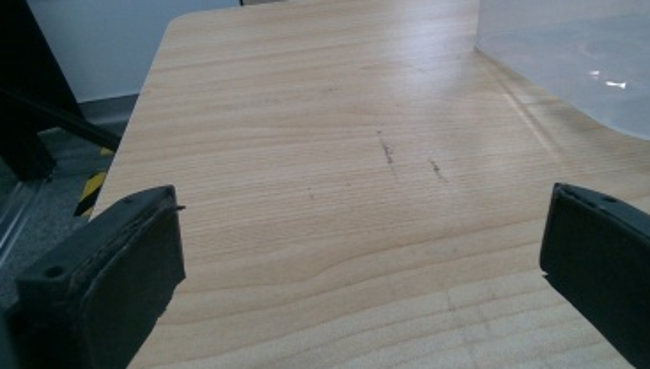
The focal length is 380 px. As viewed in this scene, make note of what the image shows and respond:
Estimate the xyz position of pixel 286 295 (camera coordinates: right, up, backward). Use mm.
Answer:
(-17, -49, -171)

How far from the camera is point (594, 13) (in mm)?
227

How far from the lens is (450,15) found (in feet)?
1.311

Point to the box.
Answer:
[601, 45]

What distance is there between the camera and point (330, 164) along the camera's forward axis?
238mm

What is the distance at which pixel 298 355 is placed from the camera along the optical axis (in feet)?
0.492

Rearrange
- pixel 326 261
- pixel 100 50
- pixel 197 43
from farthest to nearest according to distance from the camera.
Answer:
pixel 100 50
pixel 197 43
pixel 326 261

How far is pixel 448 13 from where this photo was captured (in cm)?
40.6

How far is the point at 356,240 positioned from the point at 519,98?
178 millimetres

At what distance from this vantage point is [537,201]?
0.667 feet

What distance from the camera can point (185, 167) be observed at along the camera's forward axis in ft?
0.801

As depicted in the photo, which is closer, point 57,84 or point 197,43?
point 197,43

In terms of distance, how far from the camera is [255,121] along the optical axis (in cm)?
27.9

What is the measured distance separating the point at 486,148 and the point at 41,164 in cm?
124.8

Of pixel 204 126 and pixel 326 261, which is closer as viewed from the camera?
pixel 326 261

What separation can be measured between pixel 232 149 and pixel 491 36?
22.9cm

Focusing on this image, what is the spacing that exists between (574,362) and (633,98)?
6.96 inches

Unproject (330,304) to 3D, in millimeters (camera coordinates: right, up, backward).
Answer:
(2, -51, -166)
